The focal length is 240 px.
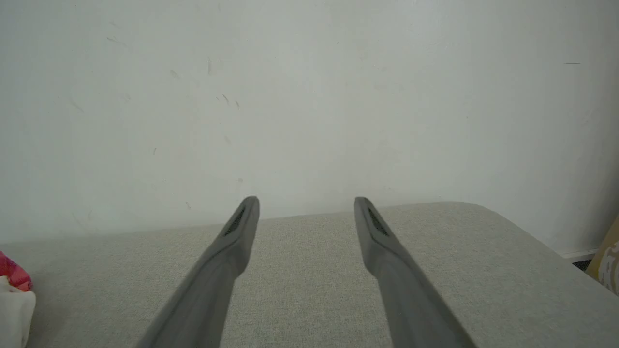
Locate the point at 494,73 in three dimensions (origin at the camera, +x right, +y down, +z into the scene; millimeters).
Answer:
(328, -174, 401)

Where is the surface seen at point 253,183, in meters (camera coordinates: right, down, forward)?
(-0.109, 0.021, 0.492)

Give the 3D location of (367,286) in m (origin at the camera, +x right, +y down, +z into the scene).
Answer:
(0.067, 0.125, 0.261)

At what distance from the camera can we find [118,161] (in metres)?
0.459

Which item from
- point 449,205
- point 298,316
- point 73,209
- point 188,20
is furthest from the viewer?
point 73,209

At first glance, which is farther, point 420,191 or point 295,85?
point 420,191

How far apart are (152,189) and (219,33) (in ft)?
1.101

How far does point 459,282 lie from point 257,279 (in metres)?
0.232

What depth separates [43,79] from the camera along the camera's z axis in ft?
1.266

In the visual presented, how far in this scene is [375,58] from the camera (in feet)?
1.277

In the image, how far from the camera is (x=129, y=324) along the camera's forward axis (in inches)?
9.40

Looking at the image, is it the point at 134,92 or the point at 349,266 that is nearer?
the point at 349,266

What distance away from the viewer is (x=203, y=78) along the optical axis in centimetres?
39.6

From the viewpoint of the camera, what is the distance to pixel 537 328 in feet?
0.679

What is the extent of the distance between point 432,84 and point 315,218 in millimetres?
309

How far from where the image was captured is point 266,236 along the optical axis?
0.368m

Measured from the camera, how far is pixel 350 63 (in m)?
0.392

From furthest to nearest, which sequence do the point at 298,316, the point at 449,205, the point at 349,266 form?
the point at 449,205
the point at 349,266
the point at 298,316

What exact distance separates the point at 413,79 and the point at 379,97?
63 millimetres

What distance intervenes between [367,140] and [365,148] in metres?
0.017

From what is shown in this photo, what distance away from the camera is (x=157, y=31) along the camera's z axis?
363mm

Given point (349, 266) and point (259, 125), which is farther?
point (259, 125)

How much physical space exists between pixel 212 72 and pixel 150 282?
32.1 centimetres
